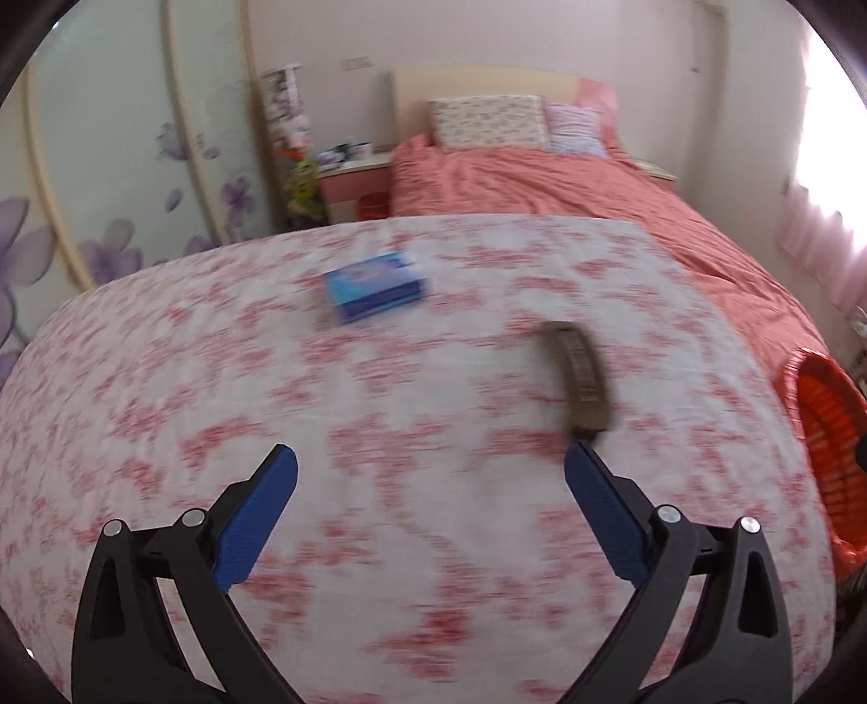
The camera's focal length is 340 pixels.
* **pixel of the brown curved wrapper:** (580, 374)
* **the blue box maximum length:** 73 millimetres
